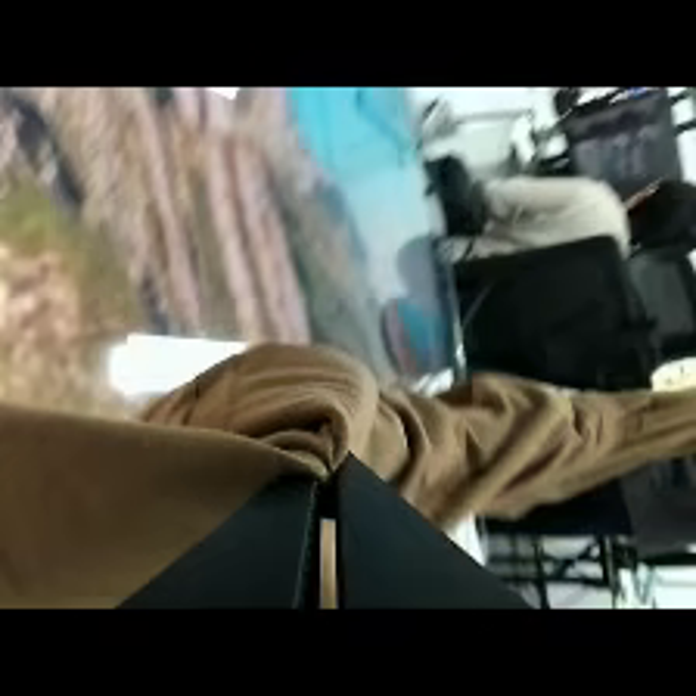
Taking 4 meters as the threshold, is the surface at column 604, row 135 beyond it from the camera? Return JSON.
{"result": false}
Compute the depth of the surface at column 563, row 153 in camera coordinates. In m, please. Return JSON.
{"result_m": 2.57}
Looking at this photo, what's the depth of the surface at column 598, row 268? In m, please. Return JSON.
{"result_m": 1.71}
